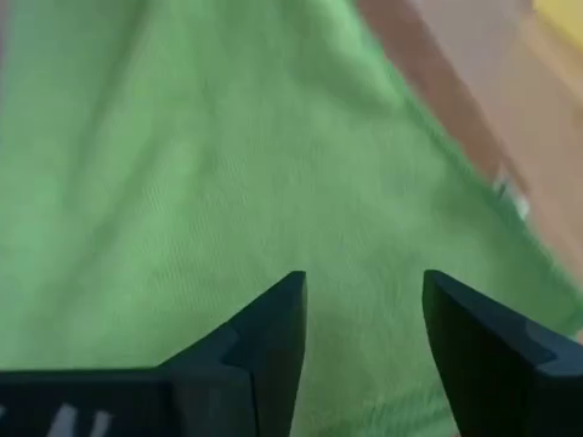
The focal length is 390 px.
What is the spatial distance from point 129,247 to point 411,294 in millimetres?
111

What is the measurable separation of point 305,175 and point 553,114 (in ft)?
0.367

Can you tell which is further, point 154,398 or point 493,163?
point 493,163

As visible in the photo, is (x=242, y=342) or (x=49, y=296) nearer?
(x=242, y=342)

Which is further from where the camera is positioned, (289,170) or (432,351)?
(289,170)

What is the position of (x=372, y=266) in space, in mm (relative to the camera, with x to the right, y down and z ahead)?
(29, 17, 140)

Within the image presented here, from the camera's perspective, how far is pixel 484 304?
7.8 centimetres

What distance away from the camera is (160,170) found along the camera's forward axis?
7.07 inches

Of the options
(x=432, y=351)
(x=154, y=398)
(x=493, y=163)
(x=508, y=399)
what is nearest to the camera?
(x=154, y=398)

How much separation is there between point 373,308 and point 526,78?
13.7 cm

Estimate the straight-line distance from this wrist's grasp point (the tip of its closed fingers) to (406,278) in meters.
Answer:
0.034

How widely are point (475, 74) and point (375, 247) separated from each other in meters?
0.108

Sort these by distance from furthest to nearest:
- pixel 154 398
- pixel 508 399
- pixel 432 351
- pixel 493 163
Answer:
pixel 493 163 → pixel 432 351 → pixel 508 399 → pixel 154 398

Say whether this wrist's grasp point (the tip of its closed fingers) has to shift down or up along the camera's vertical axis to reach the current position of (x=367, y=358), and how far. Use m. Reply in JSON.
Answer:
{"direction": "down", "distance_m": 0.026}

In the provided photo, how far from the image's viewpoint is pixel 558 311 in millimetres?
118

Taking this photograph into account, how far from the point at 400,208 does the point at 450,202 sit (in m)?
0.019

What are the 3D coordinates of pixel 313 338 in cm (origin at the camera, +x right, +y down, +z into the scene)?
(0.8, 4.0, 13.0)

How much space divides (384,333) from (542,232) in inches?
2.71

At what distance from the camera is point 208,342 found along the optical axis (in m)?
0.067

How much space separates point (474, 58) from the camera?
0.190 metres

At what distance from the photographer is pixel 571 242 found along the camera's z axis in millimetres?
130

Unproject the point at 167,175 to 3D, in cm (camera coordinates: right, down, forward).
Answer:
(-5.4, -1.9, 17.8)

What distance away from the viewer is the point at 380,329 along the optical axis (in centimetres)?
12.7

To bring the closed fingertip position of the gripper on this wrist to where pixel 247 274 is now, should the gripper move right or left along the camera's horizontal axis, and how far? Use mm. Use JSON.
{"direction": "left", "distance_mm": 37}

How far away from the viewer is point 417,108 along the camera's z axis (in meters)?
0.177

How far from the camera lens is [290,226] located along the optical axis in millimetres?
157

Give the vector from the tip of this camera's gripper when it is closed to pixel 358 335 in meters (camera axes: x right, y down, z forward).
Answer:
(0.002, 0.020, 0.020)
